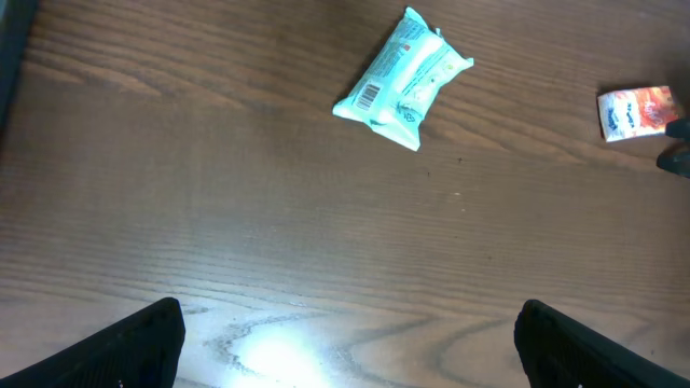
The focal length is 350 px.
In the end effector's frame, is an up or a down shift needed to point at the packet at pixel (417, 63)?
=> Move up.
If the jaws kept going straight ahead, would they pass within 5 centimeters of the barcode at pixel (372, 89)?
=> Yes
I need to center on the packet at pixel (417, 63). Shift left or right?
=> From what I can see, right.
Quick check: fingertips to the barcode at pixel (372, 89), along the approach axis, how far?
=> About 0.247 meters.
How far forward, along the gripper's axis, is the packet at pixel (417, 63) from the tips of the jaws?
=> I'd say 0.268 meters.
